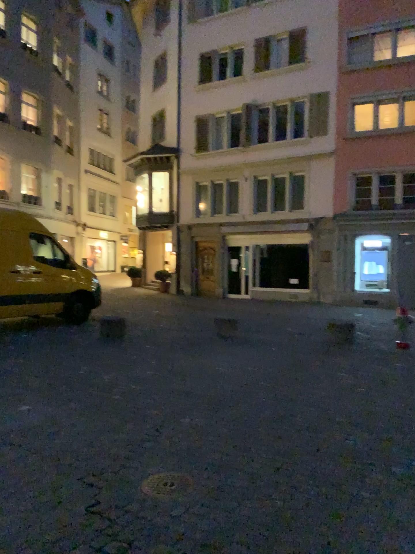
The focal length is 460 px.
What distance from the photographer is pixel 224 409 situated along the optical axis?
4.27 metres

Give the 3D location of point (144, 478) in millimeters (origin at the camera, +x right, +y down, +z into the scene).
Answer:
(-383, 1285, 2842)

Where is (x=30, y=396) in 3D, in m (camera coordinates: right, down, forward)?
(-1.74, 1.23, 4.51)

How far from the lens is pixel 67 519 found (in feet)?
7.85

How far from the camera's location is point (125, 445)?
3338 mm

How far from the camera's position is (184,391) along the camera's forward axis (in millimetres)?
4832

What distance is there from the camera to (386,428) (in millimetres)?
3812

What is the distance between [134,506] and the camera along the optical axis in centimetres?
251

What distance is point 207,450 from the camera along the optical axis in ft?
10.8

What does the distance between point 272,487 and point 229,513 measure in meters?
0.39

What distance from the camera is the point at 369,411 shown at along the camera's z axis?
4285 millimetres

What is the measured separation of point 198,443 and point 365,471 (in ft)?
3.84

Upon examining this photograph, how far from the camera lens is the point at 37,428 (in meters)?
3.69

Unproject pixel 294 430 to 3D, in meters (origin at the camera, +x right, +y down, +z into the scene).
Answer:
(0.71, 1.30, 3.73)
